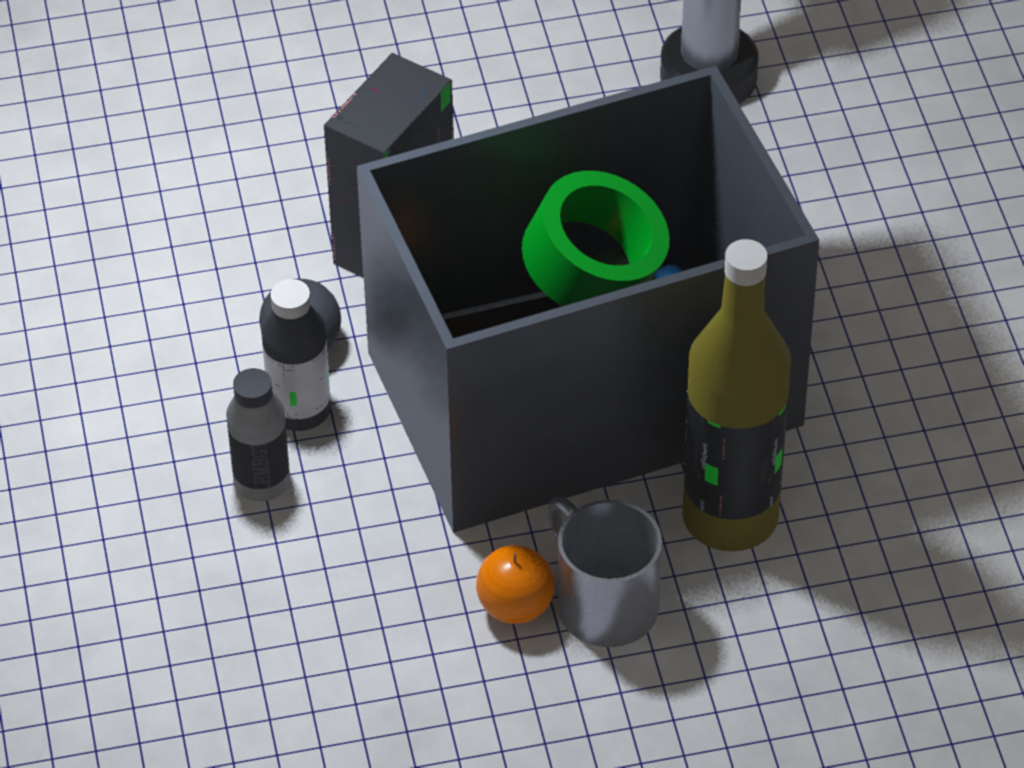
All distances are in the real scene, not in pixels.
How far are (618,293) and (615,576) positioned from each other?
0.238 metres

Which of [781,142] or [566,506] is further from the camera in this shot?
[781,142]

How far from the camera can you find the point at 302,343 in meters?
2.790

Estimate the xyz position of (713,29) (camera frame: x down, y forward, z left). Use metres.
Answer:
(-0.301, 3.037, -0.171)

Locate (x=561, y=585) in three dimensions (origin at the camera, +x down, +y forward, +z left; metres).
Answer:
(0.153, 2.706, -0.037)

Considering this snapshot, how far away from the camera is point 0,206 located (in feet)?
9.933

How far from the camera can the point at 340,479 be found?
283.2 centimetres

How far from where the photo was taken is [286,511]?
2812 millimetres

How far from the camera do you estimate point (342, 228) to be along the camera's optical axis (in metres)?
2.938

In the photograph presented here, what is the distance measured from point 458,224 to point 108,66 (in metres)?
0.461

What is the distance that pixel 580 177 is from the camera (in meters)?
2.774

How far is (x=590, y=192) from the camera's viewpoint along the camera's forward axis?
2782 mm

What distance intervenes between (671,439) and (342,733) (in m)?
0.361

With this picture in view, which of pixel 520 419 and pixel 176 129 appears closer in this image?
pixel 520 419

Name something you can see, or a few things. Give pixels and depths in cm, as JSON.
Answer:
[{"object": "mug", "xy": [607, 570], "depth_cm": 276.6}]

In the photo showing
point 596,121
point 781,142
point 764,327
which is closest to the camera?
point 764,327

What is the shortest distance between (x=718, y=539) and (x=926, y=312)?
30.5cm

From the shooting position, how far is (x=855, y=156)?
3.057 m
